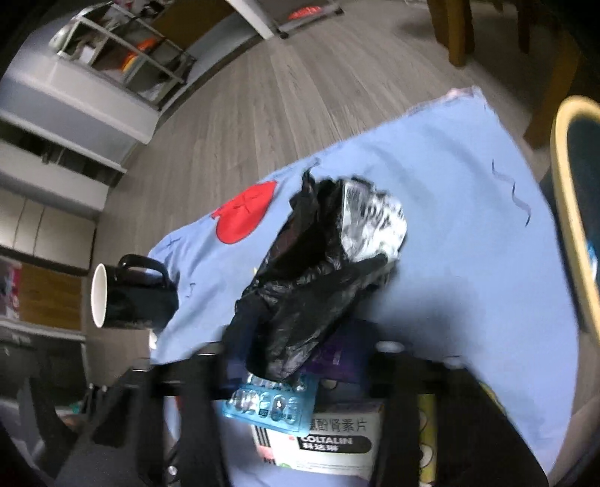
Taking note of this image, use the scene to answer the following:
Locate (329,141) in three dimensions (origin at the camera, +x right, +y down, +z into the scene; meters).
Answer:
(0.069, -0.252, 0.505)

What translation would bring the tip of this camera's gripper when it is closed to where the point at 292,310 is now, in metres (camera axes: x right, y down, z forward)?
(-0.005, -0.008, -0.027)

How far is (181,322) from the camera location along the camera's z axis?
0.258 metres

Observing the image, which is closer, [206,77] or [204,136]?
[204,136]

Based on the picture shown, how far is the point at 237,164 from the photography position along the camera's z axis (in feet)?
2.145

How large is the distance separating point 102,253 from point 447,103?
218.2 centimetres

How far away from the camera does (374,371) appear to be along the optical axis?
0.067 metres

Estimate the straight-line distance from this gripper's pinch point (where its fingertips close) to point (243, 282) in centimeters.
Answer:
11.0

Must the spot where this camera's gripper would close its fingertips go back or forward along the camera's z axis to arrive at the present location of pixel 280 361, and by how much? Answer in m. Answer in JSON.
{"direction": "back", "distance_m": 0.039}

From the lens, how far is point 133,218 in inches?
41.89

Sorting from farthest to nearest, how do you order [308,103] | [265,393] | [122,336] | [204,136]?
1. [122,336]
2. [204,136]
3. [308,103]
4. [265,393]

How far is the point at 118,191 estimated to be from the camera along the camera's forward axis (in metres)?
1.477

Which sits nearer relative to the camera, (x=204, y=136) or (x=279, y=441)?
(x=279, y=441)

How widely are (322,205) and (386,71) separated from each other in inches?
24.57

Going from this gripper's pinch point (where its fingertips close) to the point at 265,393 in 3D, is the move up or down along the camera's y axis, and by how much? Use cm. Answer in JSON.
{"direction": "down", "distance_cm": 8.7}

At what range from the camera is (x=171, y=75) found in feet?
3.884

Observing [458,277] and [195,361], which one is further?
[458,277]

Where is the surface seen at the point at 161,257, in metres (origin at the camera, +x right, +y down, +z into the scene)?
(-0.208, 0.016, 0.300)

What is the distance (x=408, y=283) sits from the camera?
0.500 ft

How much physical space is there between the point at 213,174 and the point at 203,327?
1.965 ft

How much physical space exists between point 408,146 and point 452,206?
6.4 centimetres

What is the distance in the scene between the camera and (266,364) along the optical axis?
93 mm

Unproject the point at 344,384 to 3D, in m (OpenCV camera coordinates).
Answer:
(0.034, 0.109, 0.158)

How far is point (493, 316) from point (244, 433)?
260 mm

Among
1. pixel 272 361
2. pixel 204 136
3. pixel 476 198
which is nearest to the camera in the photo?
pixel 272 361

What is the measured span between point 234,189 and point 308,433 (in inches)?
24.23

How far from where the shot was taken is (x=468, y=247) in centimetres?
13.3
